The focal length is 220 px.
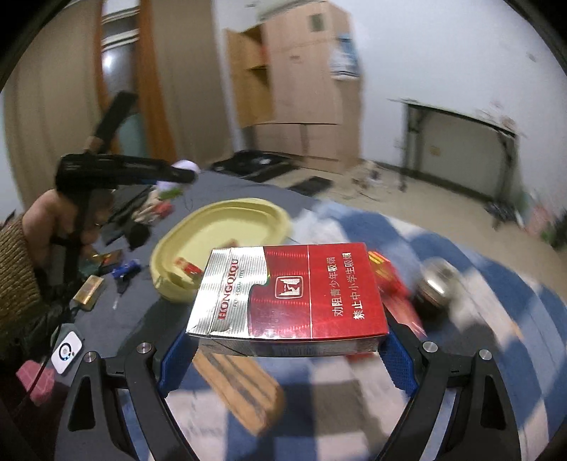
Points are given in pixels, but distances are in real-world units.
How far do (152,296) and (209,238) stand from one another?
0.194 meters

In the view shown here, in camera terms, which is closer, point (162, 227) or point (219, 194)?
point (162, 227)

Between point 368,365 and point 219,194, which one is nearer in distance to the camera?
point 368,365

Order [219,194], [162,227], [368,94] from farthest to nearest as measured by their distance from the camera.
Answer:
1. [368,94]
2. [219,194]
3. [162,227]

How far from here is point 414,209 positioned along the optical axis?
1350 mm

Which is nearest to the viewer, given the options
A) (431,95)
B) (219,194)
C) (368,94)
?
(219,194)

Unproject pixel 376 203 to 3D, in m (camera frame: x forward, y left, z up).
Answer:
(1.441, -0.622, 0.270)

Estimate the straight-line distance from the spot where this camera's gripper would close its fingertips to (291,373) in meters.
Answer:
0.168

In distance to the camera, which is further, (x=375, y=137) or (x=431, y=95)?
(x=375, y=137)

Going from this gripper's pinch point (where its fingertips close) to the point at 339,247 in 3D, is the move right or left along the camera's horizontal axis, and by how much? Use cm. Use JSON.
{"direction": "right", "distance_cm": 2.7}

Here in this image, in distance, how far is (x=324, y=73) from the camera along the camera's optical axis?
4.545ft

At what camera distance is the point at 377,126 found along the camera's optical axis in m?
1.754

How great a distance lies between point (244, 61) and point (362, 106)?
133.4 cm

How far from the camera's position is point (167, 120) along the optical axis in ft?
5.354

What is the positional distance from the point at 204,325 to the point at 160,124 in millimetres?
2196

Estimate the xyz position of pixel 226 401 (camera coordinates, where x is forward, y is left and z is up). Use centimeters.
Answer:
(21.3, 7.7, -19.9)

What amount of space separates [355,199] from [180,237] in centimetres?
130.3

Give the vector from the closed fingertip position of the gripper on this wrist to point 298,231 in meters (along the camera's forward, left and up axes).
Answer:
(0.322, -0.021, 0.057)

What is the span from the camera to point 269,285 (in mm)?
103

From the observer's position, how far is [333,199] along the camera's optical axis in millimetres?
1532

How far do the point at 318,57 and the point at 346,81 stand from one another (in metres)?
0.328

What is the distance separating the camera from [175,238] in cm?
47.0

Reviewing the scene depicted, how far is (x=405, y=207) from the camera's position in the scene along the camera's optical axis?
4.526 ft

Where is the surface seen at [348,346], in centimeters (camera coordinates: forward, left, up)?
(8.6, -2.6, -4.6)

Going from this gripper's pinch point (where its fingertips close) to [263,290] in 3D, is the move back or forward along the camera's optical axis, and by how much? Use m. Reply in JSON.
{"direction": "back", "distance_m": 0.028}

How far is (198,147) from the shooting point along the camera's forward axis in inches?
79.70

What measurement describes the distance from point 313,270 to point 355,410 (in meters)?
0.201
